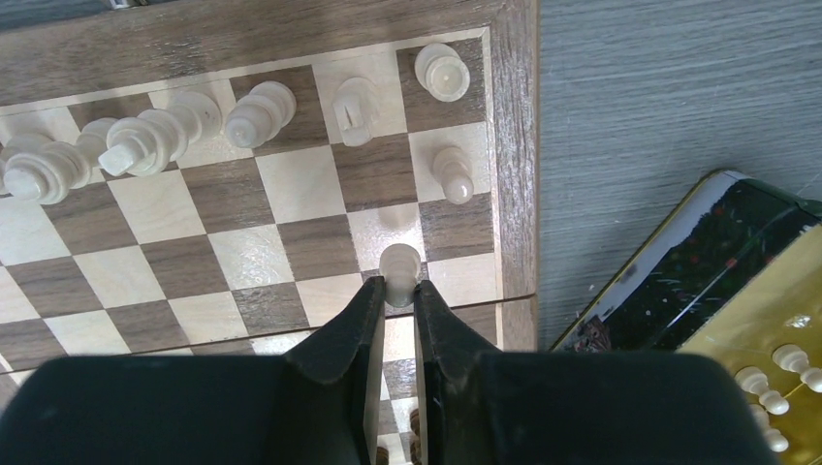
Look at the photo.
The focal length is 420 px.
**Question:** For my lab report, what is the width of the tiny round-headed pawn located at 399,263? I need it in millimetres.
**Answer:** 14 millimeters

**Question:** How far from the camera would you say the tiny round-headed pawn located at 399,263 is? I need it in millimetres.
**Answer:** 153 millimeters

**Question:** At what distance from the camera does the board located at 516,145 appear? I need it in millimetres.
**Answer:** 167 millimeters

